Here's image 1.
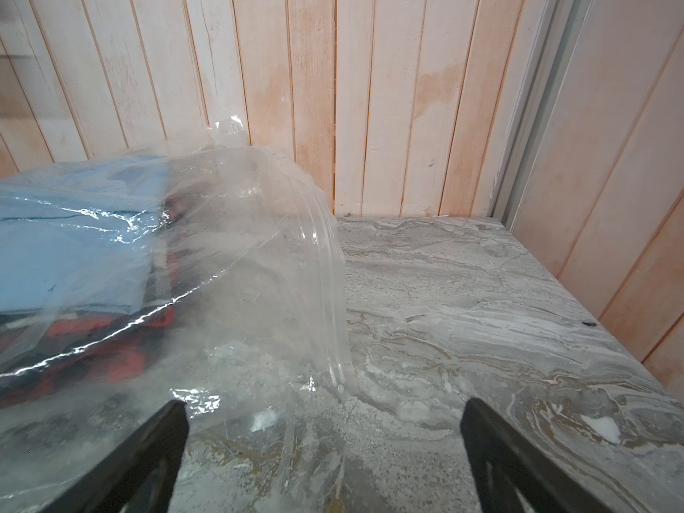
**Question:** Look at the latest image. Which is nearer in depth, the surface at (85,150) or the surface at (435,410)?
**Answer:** Closer: the surface at (435,410)

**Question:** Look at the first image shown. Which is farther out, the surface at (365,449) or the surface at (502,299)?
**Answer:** The surface at (502,299) is further away.

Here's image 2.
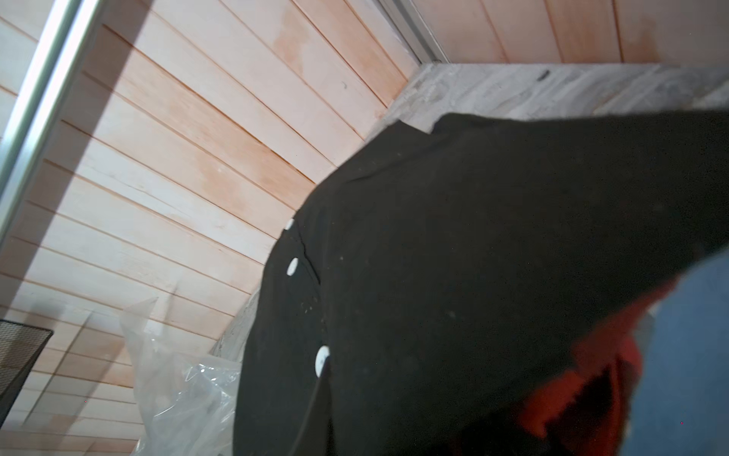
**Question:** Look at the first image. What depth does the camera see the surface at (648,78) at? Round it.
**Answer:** It's about 28 cm away.

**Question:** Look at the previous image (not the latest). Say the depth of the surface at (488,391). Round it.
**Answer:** About 23 cm.

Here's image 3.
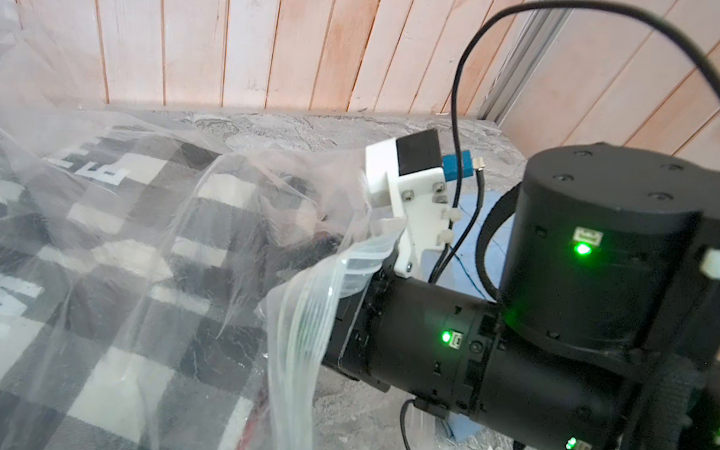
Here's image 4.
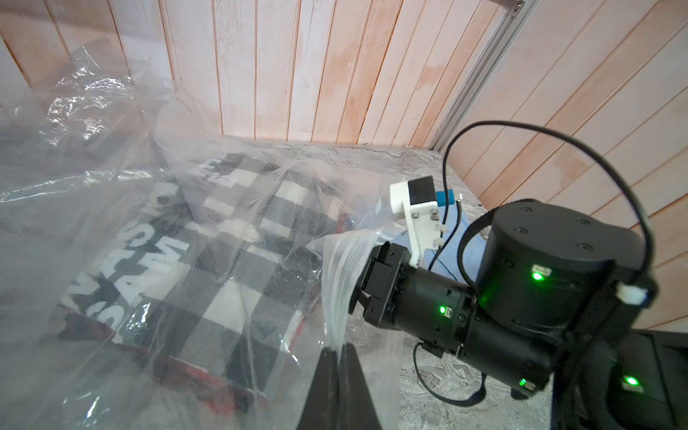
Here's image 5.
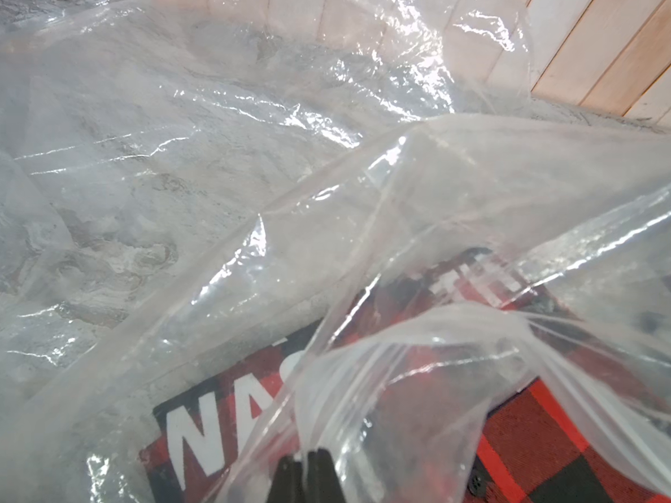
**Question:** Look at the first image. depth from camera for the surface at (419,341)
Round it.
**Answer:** It's 27 cm away.

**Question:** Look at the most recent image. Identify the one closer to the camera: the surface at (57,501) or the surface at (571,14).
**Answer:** That would be the surface at (57,501).

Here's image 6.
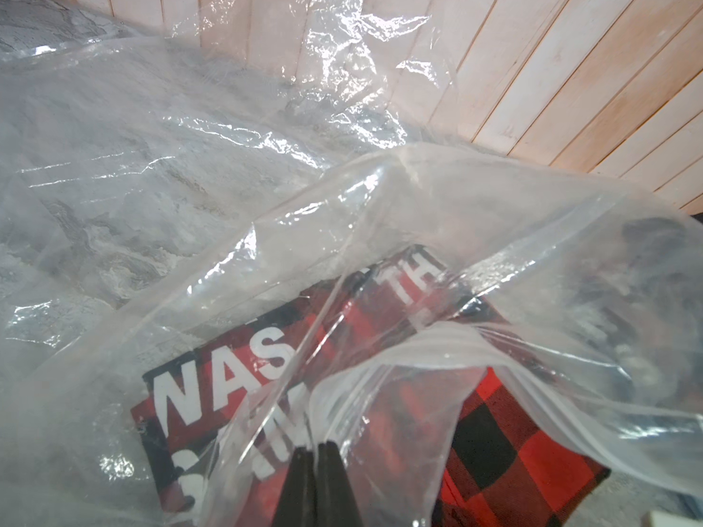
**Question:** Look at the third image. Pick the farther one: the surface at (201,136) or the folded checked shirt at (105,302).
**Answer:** Farther: the surface at (201,136)

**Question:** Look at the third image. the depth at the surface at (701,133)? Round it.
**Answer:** Around 56 cm.

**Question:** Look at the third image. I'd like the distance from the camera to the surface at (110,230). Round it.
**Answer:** About 26 cm from the camera.

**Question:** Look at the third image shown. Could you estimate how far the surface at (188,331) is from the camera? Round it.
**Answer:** I'd estimate 23 cm.

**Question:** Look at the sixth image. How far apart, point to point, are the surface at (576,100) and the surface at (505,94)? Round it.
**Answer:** Best guess: 9 cm.

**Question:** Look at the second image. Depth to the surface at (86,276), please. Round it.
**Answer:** 46 cm or so.

